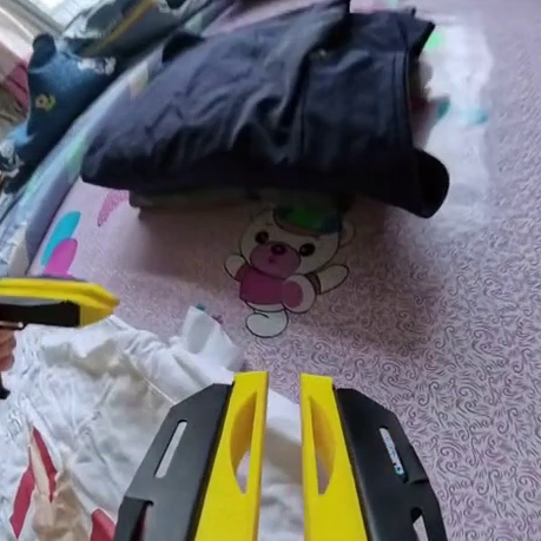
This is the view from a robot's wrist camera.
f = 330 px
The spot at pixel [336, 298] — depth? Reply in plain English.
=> From where the picture was taken, the spot at pixel [336, 298] is about 28.7 cm away.
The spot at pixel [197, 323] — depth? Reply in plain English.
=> From where the picture was taken, the spot at pixel [197, 323] is about 34.1 cm away.
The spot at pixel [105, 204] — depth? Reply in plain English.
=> From where the picture was taken, the spot at pixel [105, 204] is about 63.4 cm away.
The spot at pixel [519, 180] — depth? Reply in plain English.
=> From where the picture was taken, the spot at pixel [519, 180] is about 26.2 cm away.
